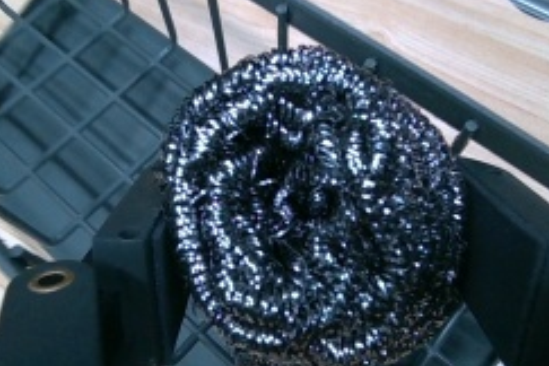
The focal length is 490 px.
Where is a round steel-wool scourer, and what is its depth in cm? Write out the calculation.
Position in the image: (312, 179)
Endpoints: (255, 57), (378, 364)
Size in the image = √((378 - 255)² + (364 - 57)²) = 331 px
Real size ≈ 5.5 cm
Distance = focal length · real size / size in the image = 490 · 5.5 / 331 = 8.1 cm
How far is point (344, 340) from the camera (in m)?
0.07
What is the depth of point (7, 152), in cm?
20.1
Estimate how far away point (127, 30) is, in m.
0.23
